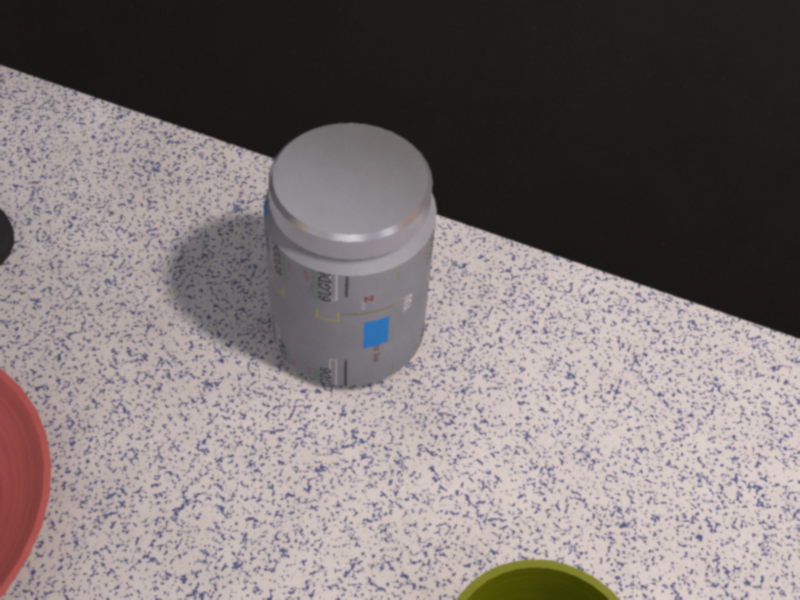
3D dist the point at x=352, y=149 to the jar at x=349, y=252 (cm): 5
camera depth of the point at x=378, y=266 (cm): 46
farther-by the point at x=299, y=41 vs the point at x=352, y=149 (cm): 48
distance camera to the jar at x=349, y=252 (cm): 45
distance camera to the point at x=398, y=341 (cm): 51
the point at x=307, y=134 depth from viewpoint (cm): 48
